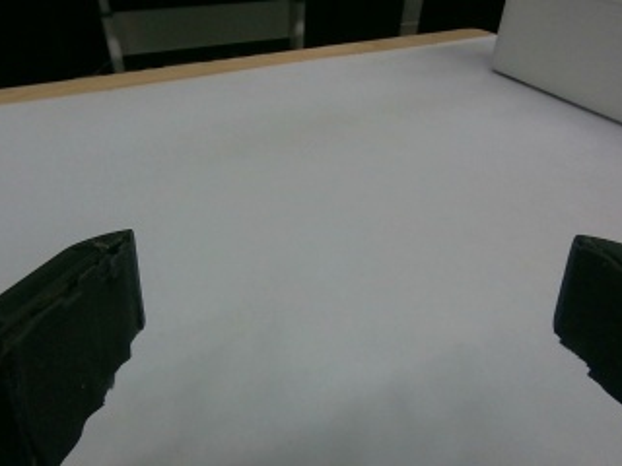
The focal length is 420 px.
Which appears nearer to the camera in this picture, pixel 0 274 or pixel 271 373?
pixel 271 373

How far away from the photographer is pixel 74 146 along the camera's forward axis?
0.989ft

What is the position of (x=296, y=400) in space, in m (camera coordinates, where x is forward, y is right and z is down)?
(0.163, -0.006, 0.065)

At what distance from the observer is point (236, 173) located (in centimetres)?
28.5

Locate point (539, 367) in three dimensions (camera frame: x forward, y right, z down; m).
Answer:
(0.181, 0.098, 0.058)

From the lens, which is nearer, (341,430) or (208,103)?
(341,430)

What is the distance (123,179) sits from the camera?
10.72 inches

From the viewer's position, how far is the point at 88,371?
0.233 ft

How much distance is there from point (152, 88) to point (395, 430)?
360 millimetres

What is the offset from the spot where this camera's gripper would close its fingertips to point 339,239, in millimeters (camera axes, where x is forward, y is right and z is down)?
(124, 7, -4)

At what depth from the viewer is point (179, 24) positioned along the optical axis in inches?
62.75

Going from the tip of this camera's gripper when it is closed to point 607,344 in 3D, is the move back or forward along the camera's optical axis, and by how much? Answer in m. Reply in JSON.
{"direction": "back", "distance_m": 0.034}

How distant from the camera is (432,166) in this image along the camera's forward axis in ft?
1.00

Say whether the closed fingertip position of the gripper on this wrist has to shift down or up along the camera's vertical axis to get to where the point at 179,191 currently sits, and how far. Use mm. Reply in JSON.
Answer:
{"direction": "up", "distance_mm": 34}

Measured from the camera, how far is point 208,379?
16.8 centimetres

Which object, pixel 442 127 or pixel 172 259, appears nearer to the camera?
pixel 172 259

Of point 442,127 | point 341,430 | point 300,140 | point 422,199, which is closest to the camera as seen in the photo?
point 341,430

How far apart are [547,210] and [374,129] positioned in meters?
0.14

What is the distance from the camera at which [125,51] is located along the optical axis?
1.56m

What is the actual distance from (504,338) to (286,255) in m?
0.11

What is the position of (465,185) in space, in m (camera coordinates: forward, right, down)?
(0.289, 0.106, -0.033)

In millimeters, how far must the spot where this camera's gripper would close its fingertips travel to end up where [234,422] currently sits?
84

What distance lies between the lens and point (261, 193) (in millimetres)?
269

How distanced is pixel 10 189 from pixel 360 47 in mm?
462

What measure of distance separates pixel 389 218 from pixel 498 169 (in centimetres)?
11.0

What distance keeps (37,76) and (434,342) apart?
1.79 m

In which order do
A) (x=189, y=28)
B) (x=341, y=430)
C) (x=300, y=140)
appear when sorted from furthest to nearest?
1. (x=189, y=28)
2. (x=300, y=140)
3. (x=341, y=430)
